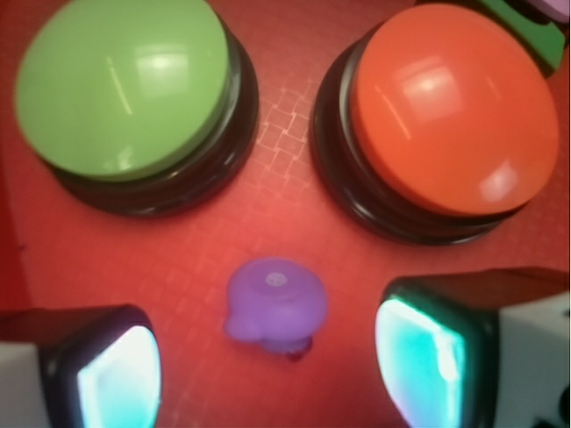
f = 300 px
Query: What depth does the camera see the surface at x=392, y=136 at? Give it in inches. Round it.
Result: That's 3 inches.
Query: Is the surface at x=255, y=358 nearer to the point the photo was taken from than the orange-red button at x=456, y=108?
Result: No.
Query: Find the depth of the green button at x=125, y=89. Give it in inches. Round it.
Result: Approximately 3 inches.
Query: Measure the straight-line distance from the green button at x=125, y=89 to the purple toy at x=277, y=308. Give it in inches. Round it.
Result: That's roughly 3 inches.
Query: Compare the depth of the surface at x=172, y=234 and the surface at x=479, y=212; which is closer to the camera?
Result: The surface at x=479, y=212 is in front.
